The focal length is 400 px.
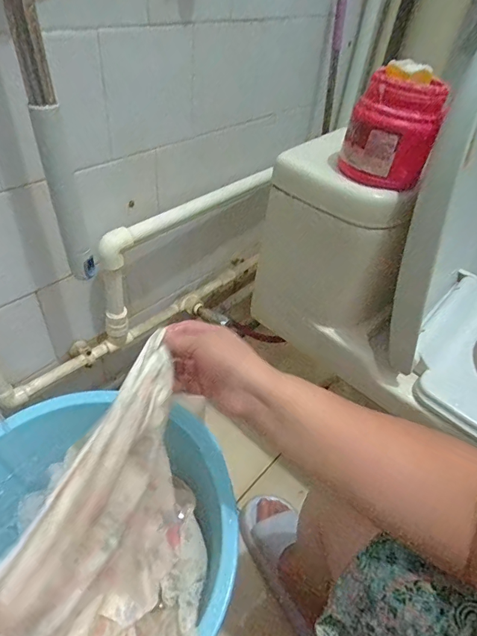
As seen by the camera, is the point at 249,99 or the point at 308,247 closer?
the point at 308,247

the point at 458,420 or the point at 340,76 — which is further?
the point at 340,76

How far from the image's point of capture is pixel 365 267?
1.708 feet

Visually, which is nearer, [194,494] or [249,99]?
[194,494]

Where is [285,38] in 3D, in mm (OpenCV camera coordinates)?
(95, -560, 802)

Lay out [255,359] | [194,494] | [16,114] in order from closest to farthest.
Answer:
[255,359], [16,114], [194,494]

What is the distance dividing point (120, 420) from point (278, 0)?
0.808 m

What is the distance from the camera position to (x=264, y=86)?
930mm

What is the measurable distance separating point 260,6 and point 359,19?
209 mm

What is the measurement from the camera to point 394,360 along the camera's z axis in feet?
1.881

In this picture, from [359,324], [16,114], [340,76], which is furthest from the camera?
[340,76]

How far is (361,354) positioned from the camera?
59.7 centimetres

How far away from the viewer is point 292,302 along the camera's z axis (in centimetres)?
62.1

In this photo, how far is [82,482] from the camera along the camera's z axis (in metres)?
0.353

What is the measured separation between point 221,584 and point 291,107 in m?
0.917

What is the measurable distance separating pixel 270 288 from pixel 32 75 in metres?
0.404

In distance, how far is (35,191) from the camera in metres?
0.493

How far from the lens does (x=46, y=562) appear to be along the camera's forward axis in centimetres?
33.7

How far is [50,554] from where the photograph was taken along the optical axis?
1.113 ft

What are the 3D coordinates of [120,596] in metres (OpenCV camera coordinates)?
(-0.128, 0.302, 0.434)

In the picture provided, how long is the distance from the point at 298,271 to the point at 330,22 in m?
0.497

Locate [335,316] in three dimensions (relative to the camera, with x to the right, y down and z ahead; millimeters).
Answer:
(144, -2, 594)

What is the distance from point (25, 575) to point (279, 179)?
50.8 cm
